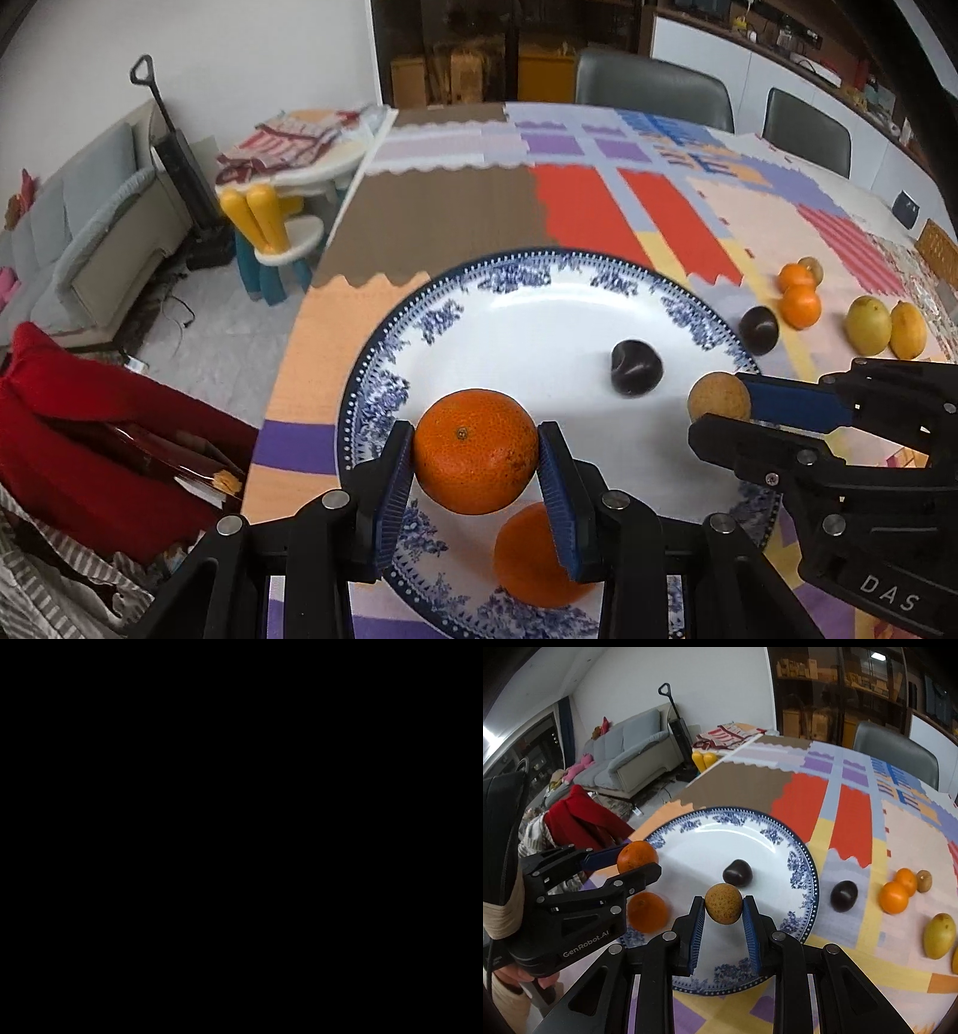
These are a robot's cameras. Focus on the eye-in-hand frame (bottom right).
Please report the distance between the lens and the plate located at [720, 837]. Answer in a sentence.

The depth of the plate located at [720, 837] is 0.227 m.

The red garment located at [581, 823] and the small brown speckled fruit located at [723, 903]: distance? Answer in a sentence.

The red garment located at [581, 823] and the small brown speckled fruit located at [723, 903] sit about 0.440 m from each other.

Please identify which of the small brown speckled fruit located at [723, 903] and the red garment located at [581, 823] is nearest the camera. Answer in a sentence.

Of the small brown speckled fruit located at [723, 903] and the red garment located at [581, 823], the camera is closer to the small brown speckled fruit.

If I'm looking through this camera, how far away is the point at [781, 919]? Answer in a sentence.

Measured from the camera, the point at [781, 919] is 0.148 m away.

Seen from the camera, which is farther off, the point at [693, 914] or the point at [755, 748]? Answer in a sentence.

When the point at [693, 914] and the point at [755, 748] are compared by camera distance, the farther is the point at [755, 748].

